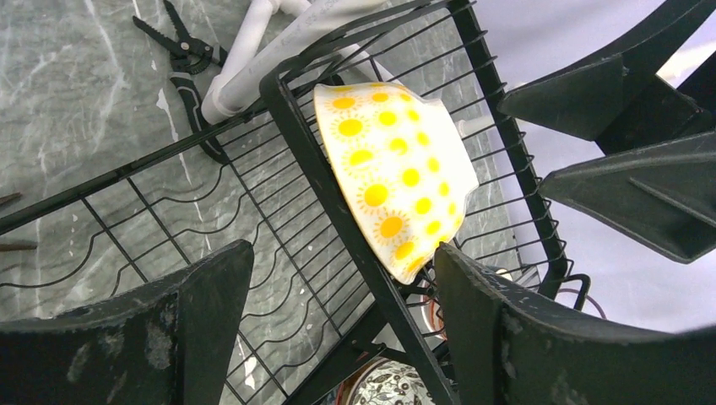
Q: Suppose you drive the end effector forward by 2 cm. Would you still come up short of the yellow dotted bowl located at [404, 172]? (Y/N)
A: Y
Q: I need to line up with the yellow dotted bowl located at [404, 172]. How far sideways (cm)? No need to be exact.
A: right 3 cm
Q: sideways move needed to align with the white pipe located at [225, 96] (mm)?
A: left 117 mm
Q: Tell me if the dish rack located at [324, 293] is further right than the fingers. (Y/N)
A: N
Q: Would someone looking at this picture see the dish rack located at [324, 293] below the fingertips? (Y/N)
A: Y
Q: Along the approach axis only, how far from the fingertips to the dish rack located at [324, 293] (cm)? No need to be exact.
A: 12 cm
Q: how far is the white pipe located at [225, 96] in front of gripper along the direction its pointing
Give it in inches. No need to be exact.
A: 8 in
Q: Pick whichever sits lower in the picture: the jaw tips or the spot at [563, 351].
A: the spot at [563, 351]
